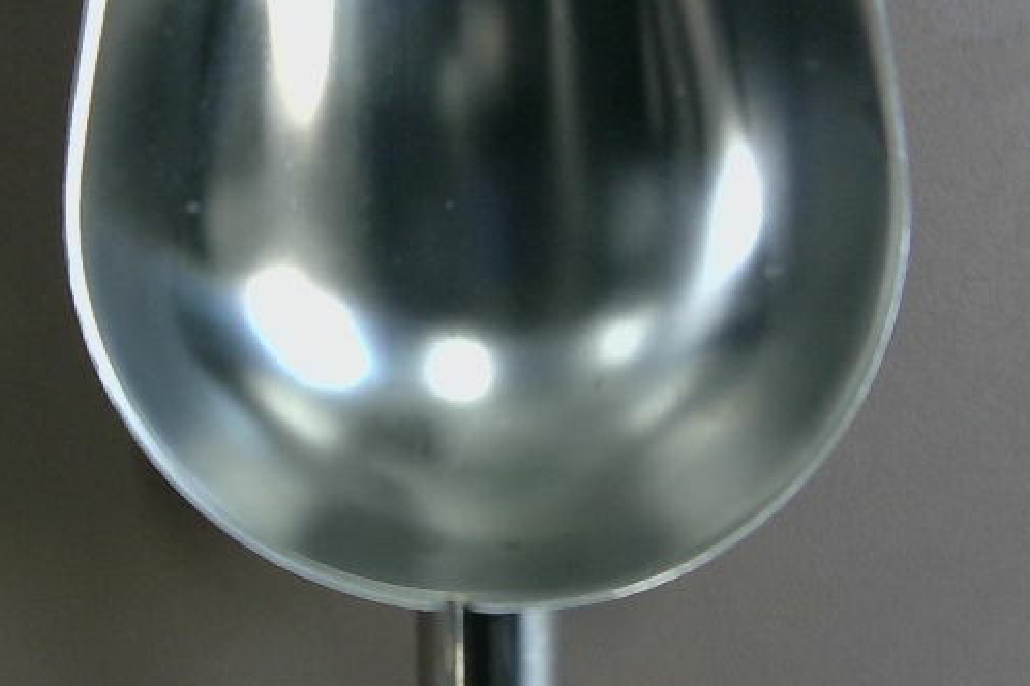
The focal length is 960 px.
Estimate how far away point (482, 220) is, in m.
0.136
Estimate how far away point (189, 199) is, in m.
0.125
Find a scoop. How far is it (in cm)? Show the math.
Pixel: (489, 220)
Opposite edges: (87, 345), (884, 345)
Span in the image = 884 − 87 = 797 px
Real span ≈ 10.7 cm
Distance from the camera = focal length × real span / span in the image = 960 × 10.7 / 797 = 12.9 cm
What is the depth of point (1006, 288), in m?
0.161
